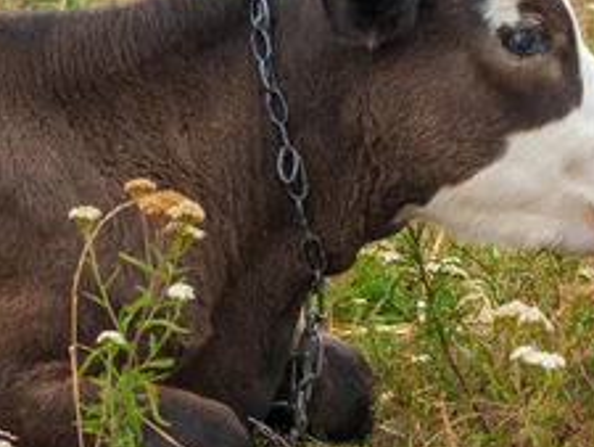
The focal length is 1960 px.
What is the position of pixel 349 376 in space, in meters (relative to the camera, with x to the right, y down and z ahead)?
(0.14, 0.42, 5.36)

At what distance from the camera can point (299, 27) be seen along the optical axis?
16.4ft

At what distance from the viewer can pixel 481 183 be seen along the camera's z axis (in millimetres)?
4997

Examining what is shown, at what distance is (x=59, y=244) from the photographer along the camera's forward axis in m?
4.87

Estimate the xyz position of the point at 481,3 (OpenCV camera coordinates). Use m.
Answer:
(0.47, -0.55, 4.94)

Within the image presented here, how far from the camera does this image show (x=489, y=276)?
5.72 metres

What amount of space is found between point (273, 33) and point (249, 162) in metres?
0.34

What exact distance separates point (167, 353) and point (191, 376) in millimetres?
213

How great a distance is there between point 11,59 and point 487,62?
1247 mm

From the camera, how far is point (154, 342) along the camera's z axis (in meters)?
4.36

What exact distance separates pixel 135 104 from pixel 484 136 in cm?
91

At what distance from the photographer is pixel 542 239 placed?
16.7 feet

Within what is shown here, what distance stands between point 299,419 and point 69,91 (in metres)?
1.05

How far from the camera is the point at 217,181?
506 cm

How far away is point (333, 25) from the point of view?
15.7 feet

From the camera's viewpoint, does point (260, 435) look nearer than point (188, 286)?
No

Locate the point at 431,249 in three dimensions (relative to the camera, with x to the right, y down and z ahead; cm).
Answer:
(43, 8, 634)

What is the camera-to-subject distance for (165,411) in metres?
4.77

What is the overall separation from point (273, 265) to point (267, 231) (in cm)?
9
